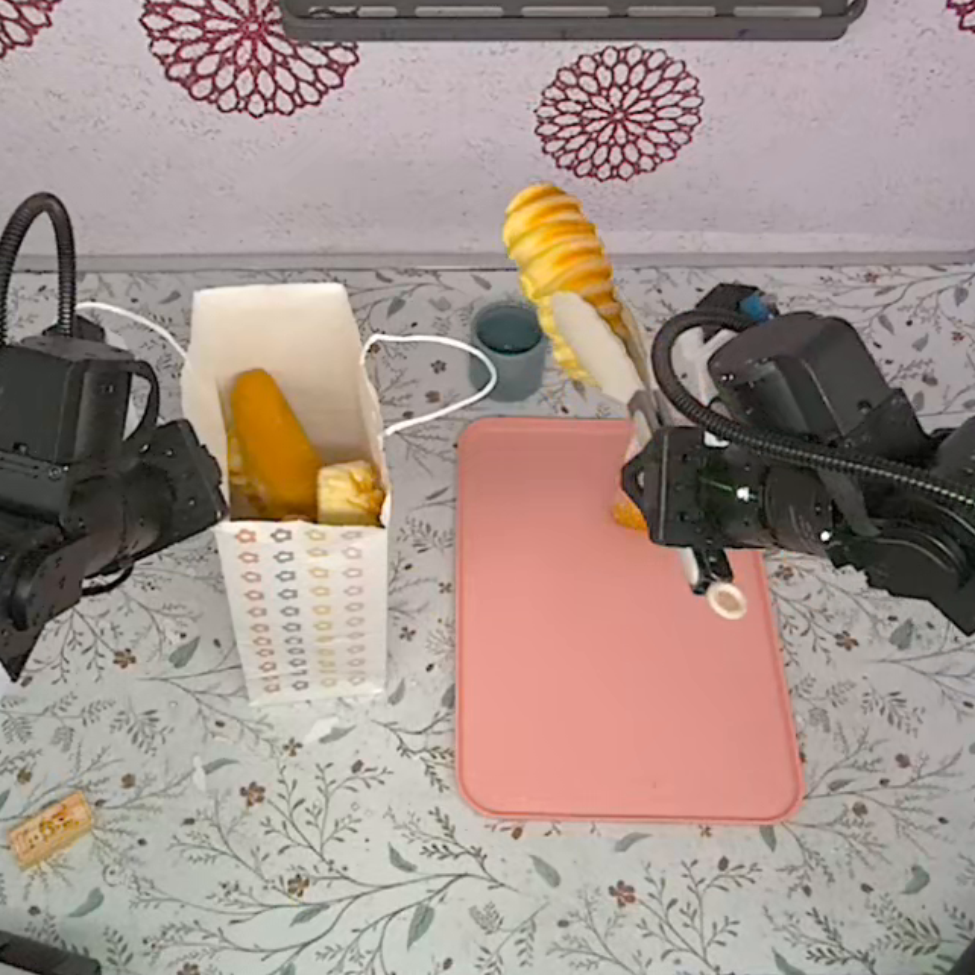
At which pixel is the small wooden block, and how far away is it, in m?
(61, 820), 0.847 m
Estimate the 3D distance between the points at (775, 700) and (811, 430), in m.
0.481
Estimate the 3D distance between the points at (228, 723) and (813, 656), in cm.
48.8
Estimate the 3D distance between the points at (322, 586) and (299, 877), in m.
0.235
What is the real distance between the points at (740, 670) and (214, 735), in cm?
45.9
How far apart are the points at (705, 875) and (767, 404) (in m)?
0.482
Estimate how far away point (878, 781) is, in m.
0.882
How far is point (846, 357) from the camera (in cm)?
50.6
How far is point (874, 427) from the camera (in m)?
0.506
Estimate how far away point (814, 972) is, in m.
0.796
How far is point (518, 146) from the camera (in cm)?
118.1
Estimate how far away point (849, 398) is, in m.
0.504
